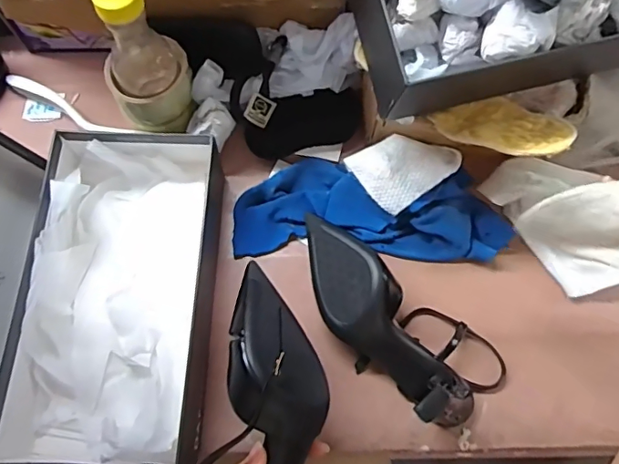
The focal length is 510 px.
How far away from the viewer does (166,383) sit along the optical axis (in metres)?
0.446

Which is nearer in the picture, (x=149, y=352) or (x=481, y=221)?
(x=149, y=352)

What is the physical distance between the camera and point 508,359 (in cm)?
51.0

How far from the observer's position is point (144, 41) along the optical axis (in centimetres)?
46.7

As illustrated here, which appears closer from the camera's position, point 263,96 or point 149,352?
point 149,352

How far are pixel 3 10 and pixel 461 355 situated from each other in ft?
1.984

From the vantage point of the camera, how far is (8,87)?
0.581 meters

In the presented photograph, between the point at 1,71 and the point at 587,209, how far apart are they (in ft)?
2.001

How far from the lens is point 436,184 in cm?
51.6

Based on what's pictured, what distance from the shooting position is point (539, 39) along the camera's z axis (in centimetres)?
39.4

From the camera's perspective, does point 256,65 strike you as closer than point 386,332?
No

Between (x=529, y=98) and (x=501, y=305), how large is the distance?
20.6 centimetres

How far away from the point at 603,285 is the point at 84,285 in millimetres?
516

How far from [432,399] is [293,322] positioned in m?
0.125

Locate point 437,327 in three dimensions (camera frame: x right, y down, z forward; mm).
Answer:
(124, 93, 515)

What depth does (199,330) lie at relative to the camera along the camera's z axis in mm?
421

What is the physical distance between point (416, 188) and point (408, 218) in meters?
0.034

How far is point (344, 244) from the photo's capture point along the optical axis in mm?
494

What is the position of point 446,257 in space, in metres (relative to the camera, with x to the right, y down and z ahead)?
(0.140, 0.026, 0.541)

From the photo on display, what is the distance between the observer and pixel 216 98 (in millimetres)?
533

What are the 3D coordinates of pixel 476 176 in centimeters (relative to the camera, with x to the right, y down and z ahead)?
(17.9, -6.0, 56.4)
